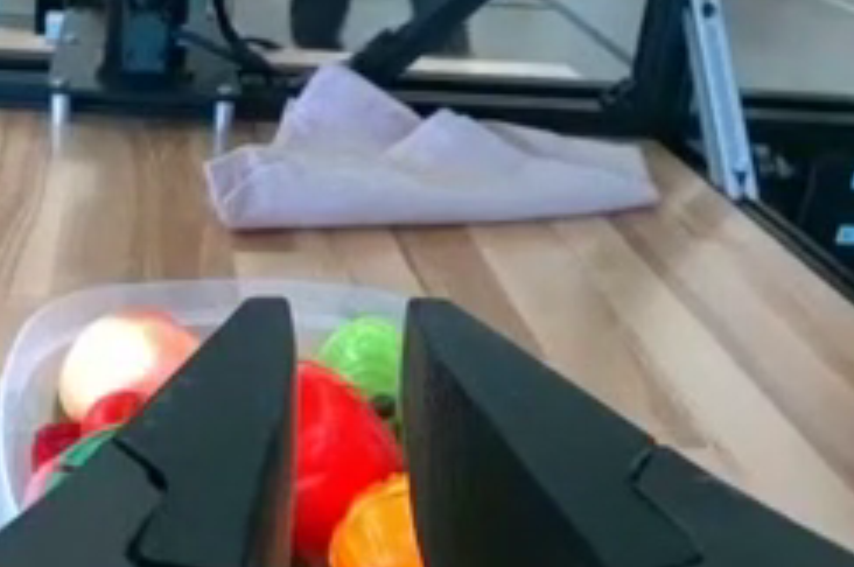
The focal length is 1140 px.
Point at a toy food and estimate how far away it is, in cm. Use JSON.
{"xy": [134, 344], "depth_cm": 37.2}
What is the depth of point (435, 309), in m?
0.10
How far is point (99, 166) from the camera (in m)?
0.65
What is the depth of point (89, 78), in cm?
74.9
